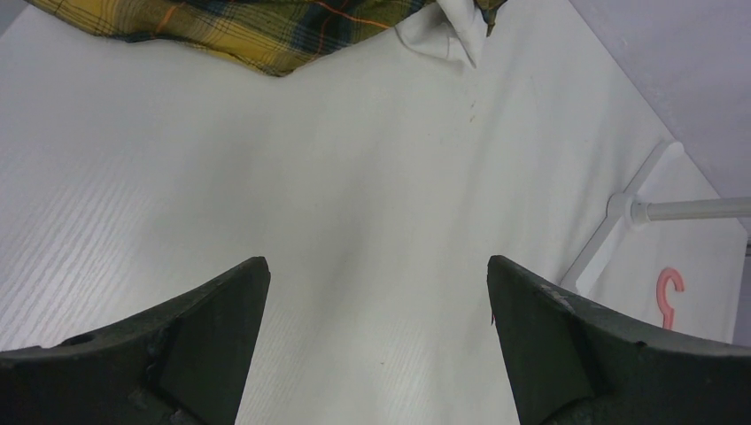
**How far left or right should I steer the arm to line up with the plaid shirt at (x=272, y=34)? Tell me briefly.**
Close to 75 mm left.

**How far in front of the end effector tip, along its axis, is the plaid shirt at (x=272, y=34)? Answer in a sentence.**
I'd say 193 mm.

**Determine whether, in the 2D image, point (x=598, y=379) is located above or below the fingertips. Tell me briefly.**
Point (x=598, y=379) appears below the fingertips in the 2D image.

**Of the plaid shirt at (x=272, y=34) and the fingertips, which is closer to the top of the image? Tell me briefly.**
The plaid shirt at (x=272, y=34) is nearer the top of the image than the fingertips.

